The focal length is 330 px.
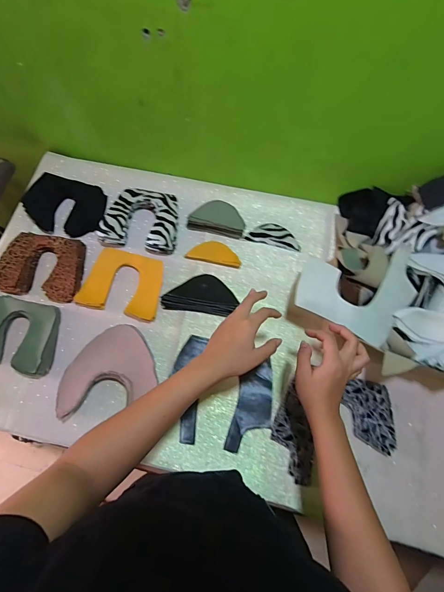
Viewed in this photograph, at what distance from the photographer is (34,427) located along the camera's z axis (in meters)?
0.547

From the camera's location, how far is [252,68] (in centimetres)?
51.6

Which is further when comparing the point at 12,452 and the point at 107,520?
the point at 12,452

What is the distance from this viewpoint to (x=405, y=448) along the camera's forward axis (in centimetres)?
56.7

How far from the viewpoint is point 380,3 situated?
1.442 ft

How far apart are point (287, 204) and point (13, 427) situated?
70.8cm

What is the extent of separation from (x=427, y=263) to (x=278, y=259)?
25.6cm

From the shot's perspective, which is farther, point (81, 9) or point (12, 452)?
point (12, 452)

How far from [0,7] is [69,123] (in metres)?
0.219

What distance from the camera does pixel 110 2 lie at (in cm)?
49.1

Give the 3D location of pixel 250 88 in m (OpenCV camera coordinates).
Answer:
(0.041, -0.326, 0.546)

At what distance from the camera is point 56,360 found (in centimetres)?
60.0

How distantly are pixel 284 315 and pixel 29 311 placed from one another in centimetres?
48.9

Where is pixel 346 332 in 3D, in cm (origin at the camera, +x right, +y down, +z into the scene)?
(17.3, 5.5, 48.7)

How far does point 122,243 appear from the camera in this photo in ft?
2.249

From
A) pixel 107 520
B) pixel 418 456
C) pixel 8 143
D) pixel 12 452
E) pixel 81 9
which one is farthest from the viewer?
pixel 12 452

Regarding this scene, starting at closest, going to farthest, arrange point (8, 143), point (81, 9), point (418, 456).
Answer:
point (81, 9), point (418, 456), point (8, 143)

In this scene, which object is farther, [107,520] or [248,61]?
[248,61]

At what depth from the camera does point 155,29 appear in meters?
0.507

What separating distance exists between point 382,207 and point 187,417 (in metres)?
0.545

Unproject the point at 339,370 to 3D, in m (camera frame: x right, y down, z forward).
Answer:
(0.151, 0.102, 0.449)

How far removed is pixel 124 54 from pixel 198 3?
0.509 ft

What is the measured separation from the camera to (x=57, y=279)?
638 mm
